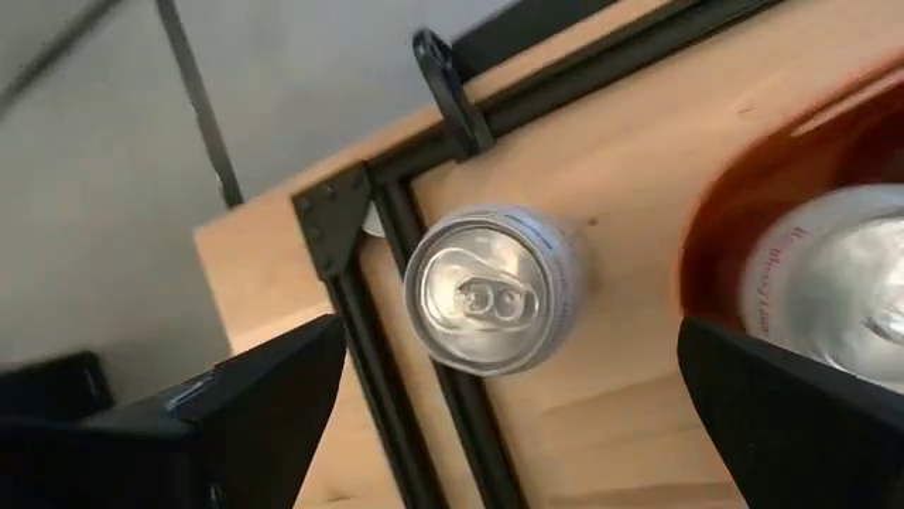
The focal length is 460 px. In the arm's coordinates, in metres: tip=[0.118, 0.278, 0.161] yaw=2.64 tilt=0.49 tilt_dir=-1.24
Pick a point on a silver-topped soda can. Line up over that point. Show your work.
Silver-topped soda can: at (492, 289)
Spot straight below the gripper: (529, 319)
Error right in the picture ≈ -0.012 m
Error up in the picture ≈ 0.009 m
Picture right, in the arm's axes = (cos(yaw), sin(yaw)) = (cos(2.64), sin(2.64)) = (-0.877, 0.481)
Picture up, in the arm's axes = (-sin(yaw), cos(yaw)) = (-0.481, -0.877)
Move = error right × picture right + error up × picture up = -0.012 × (-0.877, 0.481) + 0.009 × (-0.481, -0.877) = (0.006, -0.014) m
New position = tip + move = (0.118, 0.278) + (0.006, -0.014) = (0.124, 0.264) m
Distance to move = √(0.006² + (-0.014)²) = 0.015 m
Already lined up (within 0.02 m)? 0.015 < 0.02, so yes
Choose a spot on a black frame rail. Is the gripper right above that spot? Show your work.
Black frame rail: at (410, 423)
Spot straight below the gripper: (529, 319)
Error right in the picture ≈ -0.109 m
Error up in the picture ≈ -0.094 m
Picture right, in the arm's axes = (cos(yaw), sin(yaw)) = (cos(2.64), sin(2.64)) = (-0.877, 0.481)
Picture up, in the arm's axes = (-sin(yaw), cos(yaw)) = (-0.481, -0.877)
Move = error right × picture right + error up × picture up = -0.109 × (-0.877, 0.481) + (-0.094) × (-0.481, -0.877) = (0.141, 0.030) m
New position = tip + move = (0.118, 0.278) + (0.141, 0.030) = (0.259, 0.308) m
Distance to move = √(0.141² + 0.030²) = 0.144 m
Lined up (within 0.02 m)? 0.144 ≥ 0.02, so no
